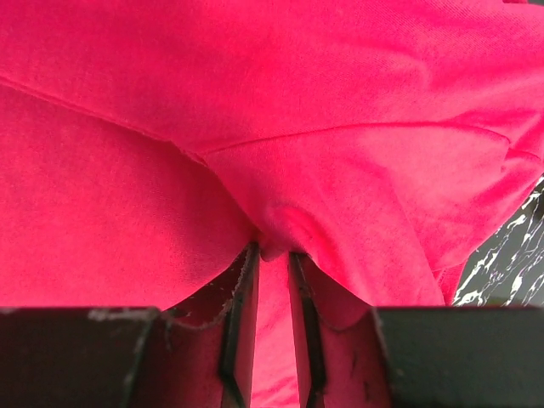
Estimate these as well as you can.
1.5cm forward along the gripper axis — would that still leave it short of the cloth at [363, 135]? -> Yes
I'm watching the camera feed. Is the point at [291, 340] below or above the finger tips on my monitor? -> Below
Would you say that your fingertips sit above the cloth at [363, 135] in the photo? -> No
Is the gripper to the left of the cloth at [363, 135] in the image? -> Yes
